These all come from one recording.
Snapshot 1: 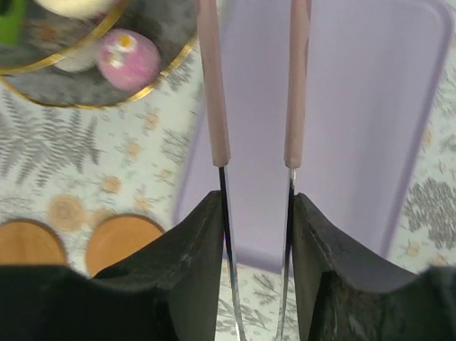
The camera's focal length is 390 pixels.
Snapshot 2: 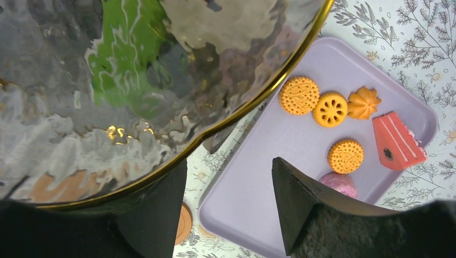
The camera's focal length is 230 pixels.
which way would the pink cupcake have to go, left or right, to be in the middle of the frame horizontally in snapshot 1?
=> right
